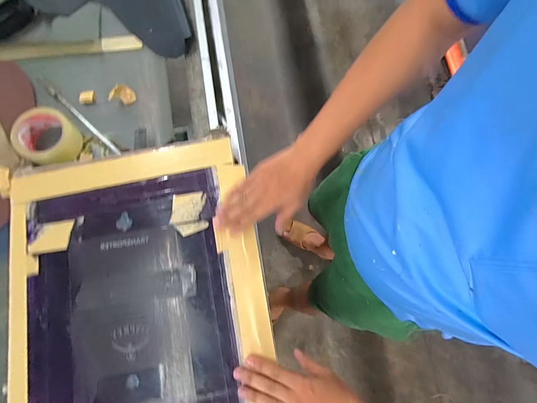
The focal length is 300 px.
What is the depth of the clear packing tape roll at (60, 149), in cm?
55.8
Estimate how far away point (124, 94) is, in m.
0.598
